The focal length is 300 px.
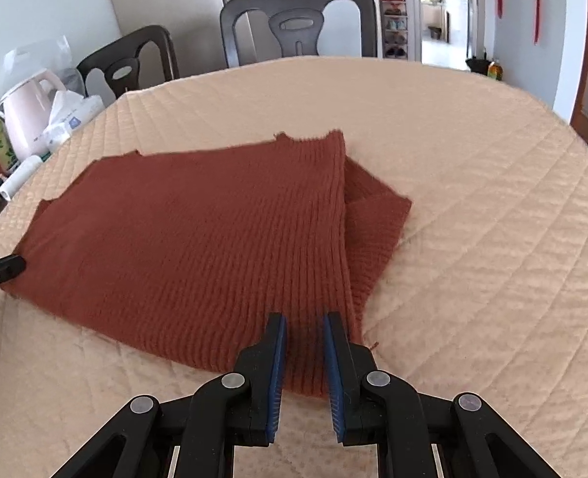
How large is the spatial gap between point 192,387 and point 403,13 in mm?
3273

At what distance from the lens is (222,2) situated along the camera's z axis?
82.3cm

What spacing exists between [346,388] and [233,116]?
0.348 m

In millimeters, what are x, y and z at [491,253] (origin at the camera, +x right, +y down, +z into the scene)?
(119, 8, 155)

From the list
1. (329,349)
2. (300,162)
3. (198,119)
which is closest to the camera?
(329,349)

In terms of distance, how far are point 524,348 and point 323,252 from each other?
119 millimetres

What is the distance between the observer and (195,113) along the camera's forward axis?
0.387 metres

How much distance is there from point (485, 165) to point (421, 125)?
0.085 metres

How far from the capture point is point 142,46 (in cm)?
68.5

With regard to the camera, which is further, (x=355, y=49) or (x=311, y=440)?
(x=355, y=49)

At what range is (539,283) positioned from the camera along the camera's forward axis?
0.433 ft

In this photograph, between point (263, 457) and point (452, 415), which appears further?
point (263, 457)

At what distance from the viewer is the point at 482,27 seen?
223.9 cm

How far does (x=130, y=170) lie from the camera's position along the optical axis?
27.9cm

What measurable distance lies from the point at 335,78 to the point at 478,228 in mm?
327

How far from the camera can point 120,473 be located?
41 mm

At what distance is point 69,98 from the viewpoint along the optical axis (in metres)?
0.497

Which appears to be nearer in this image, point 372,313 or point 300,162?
point 372,313

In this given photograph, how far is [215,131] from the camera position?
325 millimetres

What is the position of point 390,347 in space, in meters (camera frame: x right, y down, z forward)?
(0.045, 0.051, 0.130)

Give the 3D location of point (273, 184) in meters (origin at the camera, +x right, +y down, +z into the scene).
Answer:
(-0.014, -0.037, 0.205)

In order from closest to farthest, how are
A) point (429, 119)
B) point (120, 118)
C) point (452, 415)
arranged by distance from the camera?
point (452, 415), point (429, 119), point (120, 118)

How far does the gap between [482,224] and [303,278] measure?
126 mm
